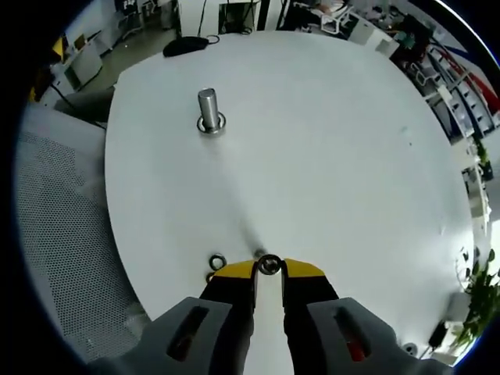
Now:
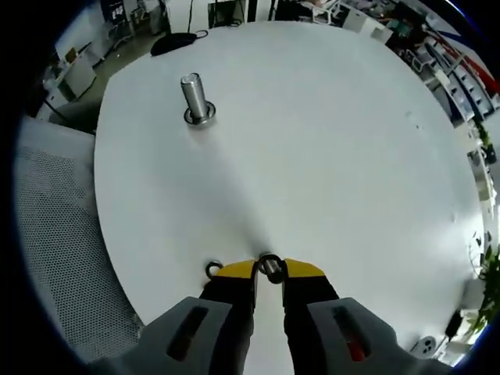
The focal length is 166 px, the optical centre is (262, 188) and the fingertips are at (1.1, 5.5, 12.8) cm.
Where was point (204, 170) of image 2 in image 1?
[213, 176]
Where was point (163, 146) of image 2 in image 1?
[175, 150]
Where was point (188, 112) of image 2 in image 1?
[201, 121]
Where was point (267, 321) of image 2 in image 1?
[265, 320]
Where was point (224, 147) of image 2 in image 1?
[232, 156]
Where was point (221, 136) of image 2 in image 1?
[230, 146]
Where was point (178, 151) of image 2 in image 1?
[189, 157]
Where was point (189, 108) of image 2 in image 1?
[202, 117]
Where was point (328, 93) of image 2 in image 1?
[329, 108]
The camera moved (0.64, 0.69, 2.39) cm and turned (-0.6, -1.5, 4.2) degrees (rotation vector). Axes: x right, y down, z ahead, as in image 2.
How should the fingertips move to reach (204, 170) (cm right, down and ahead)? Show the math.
In image 1: (213, 176)
Lens distortion: too large to triangulate
Depth ≈ 16.0 cm
Right of the camera ≈ -5.9 cm
Down from the camera ≈ -1.8 cm
From the fingertips = (right, down, depth) - fingertips = (-5.9, -1.8, 16.0) - (1.1, 5.5, 12.8) = (-7.0, -7.3, 3.2) cm
Between the fingers? no
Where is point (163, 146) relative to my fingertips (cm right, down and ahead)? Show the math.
In image 1: (175, 150)
Lens distortion: too large to triangulate
Depth ≈ 16.4 cm
Right of the camera ≈ -11.5 cm
Down from the camera ≈ -4.8 cm
From the fingertips = (right, down, depth) - fingertips = (-11.5, -4.8, 16.4) - (1.1, 5.5, 12.8) = (-12.6, -10.3, 3.6) cm
Between the fingers? no
